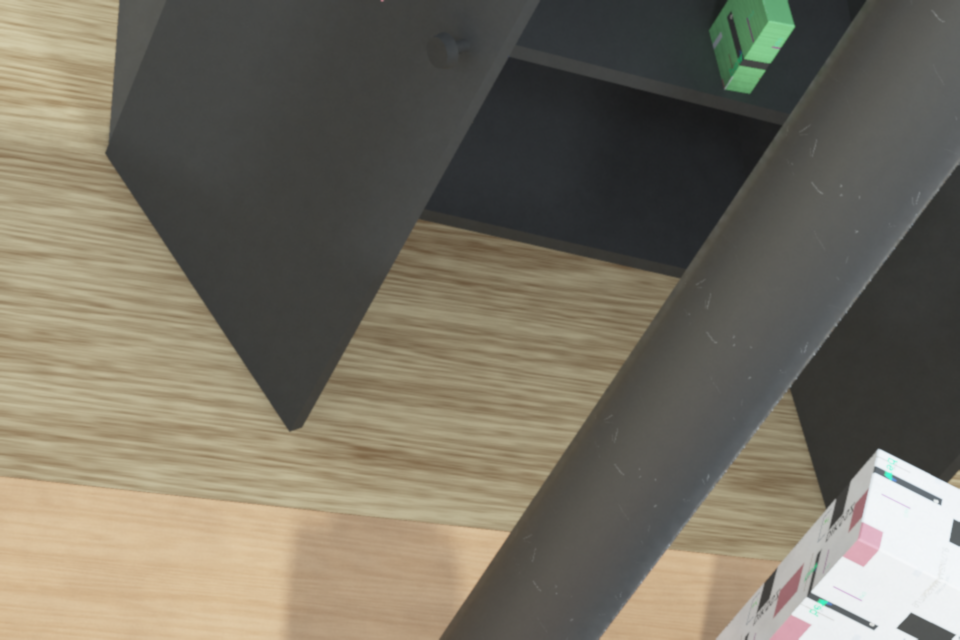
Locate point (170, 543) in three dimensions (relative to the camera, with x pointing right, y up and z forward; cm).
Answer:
(-16.6, -12.0, 136.5)

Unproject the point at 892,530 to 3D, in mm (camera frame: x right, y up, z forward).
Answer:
(207, -106, 1277)

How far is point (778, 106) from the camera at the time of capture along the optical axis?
7.677 feet

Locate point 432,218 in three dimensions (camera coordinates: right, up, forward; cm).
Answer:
(-4.6, 9.7, 243.5)

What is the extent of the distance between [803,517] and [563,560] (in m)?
1.391

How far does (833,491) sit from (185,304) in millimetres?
632

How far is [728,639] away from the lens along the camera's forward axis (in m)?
1.421

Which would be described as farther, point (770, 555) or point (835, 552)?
point (770, 555)

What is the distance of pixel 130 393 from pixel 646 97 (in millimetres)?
723

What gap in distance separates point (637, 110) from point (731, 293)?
5.676ft

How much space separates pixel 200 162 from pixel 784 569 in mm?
969

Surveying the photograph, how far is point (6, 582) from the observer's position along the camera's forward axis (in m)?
1.313

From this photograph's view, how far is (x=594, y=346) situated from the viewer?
241.9cm

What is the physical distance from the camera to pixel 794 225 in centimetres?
87.6

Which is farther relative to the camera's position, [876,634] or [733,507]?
[733,507]

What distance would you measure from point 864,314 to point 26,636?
123.0 centimetres

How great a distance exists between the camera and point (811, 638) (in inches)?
52.22

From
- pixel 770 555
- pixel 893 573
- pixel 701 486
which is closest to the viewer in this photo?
pixel 701 486

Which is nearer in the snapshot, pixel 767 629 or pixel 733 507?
pixel 767 629

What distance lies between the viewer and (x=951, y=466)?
7.281 feet

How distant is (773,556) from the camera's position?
2.342m

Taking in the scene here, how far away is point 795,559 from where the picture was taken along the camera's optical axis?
136.4cm

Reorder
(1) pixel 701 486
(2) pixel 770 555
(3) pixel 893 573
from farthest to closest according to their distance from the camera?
(2) pixel 770 555
(3) pixel 893 573
(1) pixel 701 486
